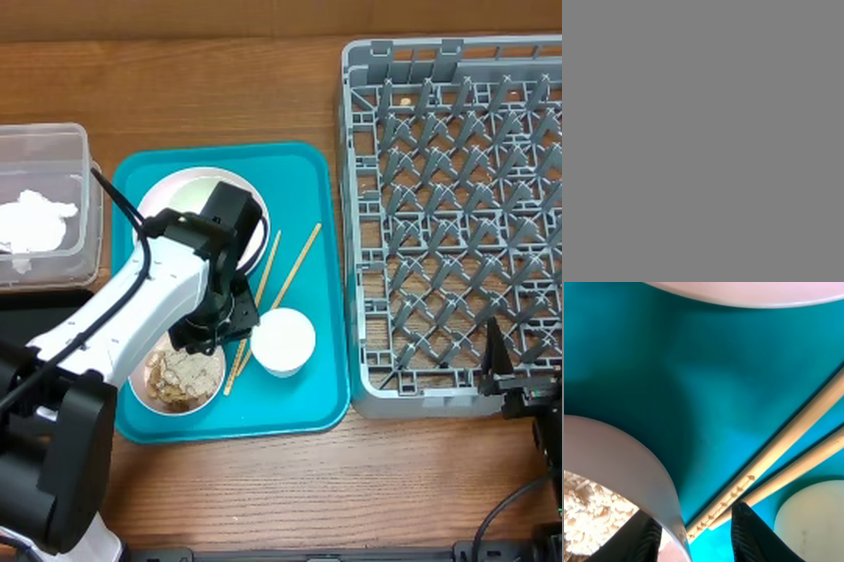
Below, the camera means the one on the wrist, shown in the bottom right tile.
Prompt: Left or right of the claw is the chopsticks seen at (835, 442)?
Response: Relative to the gripper, the chopsticks seen at (835, 442) are on the right.

Prompt: fingertips to the chopsticks seen at (835, 442), forward component along the gripper's axis only (millimetres)?
Response: Along where the gripper points, the separation between its tips and the chopsticks seen at (835, 442) is 30 mm.

